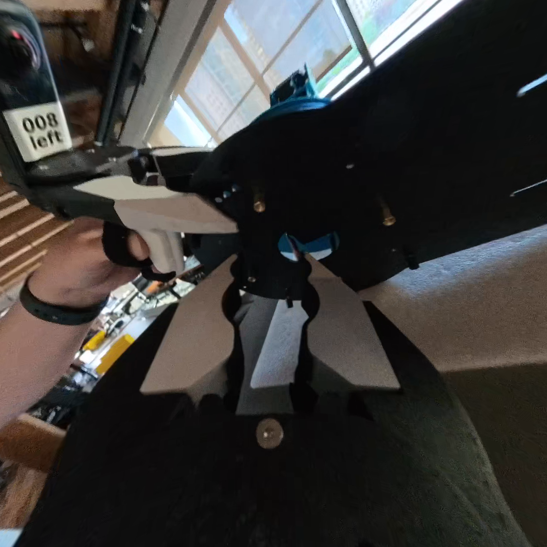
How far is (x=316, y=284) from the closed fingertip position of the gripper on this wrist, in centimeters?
5.7

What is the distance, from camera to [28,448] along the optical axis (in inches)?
81.06

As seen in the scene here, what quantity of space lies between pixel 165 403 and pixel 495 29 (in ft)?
0.471

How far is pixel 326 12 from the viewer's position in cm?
250.0

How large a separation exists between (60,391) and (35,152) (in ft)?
8.782

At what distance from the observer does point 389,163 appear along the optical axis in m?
0.104

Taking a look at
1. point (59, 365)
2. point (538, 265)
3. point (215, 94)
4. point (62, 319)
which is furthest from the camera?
point (215, 94)

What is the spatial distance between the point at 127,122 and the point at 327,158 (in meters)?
5.480

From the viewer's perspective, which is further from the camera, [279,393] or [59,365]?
[59,365]

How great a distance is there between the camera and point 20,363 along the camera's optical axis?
8.81 inches

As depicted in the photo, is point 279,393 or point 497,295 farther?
point 279,393

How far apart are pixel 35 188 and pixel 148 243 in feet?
0.244

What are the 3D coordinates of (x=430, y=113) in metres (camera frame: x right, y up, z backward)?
(0.060, 0.061, -0.088)

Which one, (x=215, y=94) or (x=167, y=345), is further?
(x=215, y=94)

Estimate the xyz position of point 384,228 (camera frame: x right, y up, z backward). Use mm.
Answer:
(66, 27, -138)

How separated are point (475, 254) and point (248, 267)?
15.4 cm

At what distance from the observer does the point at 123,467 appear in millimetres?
45

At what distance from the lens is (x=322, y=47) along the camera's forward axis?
2.704 meters

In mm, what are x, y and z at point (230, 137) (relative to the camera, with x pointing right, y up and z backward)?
(-18, 58, -97)

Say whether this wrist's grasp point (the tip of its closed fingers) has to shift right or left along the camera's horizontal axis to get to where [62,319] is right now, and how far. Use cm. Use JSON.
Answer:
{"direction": "left", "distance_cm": 19.1}

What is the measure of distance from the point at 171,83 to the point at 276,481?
15.510 feet

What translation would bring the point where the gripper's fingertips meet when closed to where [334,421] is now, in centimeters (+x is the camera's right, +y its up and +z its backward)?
(1.5, -4.7, 10.1)

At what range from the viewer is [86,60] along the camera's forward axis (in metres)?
2.925

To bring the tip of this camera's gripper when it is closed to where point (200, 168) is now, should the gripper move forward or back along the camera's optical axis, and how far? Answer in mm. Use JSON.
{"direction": "back", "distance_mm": 44}

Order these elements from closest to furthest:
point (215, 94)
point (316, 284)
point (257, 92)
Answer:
point (316, 284), point (257, 92), point (215, 94)

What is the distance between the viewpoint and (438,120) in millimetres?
89

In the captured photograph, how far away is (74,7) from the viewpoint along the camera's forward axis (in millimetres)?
2039
